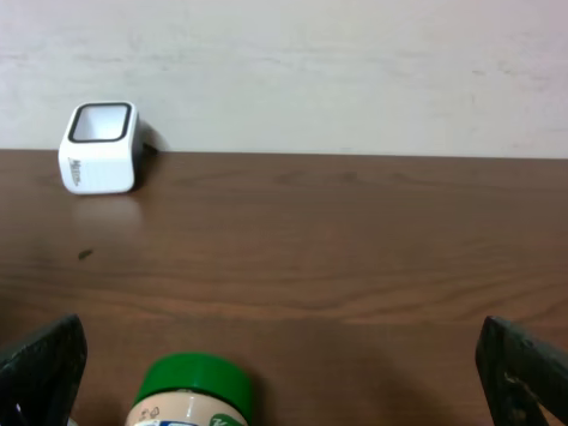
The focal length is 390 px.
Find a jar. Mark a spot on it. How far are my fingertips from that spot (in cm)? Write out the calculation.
Where the fingertips would meet: at (276, 351), depth ~ 9.5 cm
Jar: at (197, 385), depth ~ 19.7 cm
Ahead = object depth - fingertip depth = 19.7 - 9.5 = 10.2 cm
Right of the fingertips ~ -4.0 cm
Down from the fingertips ~ 5.5 cm
Straight-line distance = sqrt(ahead**2 + right**2 + down**2) = sqrt(10.2**2 + (-4.0)**2 + 5.5**2) = 12.3 cm
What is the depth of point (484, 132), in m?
0.59
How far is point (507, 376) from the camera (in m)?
0.08
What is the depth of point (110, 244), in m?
0.41
